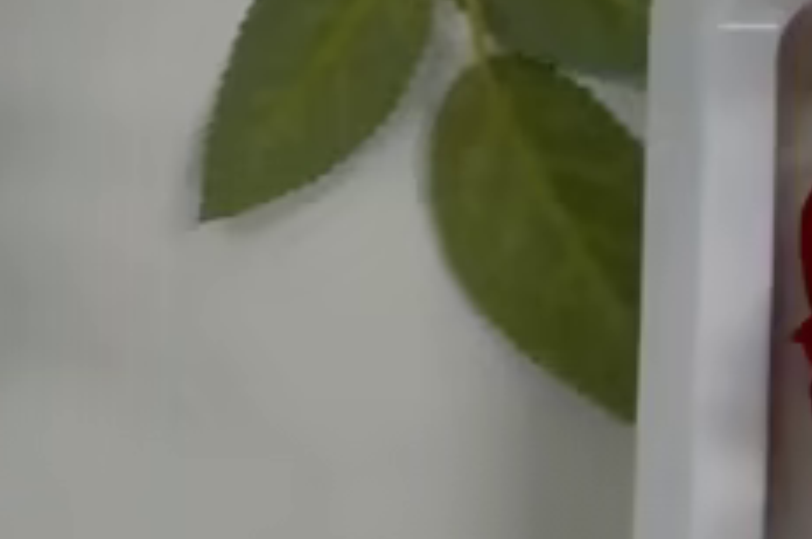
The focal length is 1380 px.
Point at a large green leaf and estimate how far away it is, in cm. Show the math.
Pixel: (537, 197)
Opposite edges: (537, 64), (537, 362)
Size in the image = 362 − 64 = 298 px
Real size ≈ 5.4 cm
Depth = focal length × real size / size in the image = 1380 × 5.4 / 298 = 25.0 cm
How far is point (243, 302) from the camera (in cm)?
25.1
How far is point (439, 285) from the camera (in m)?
0.252
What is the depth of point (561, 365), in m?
0.250
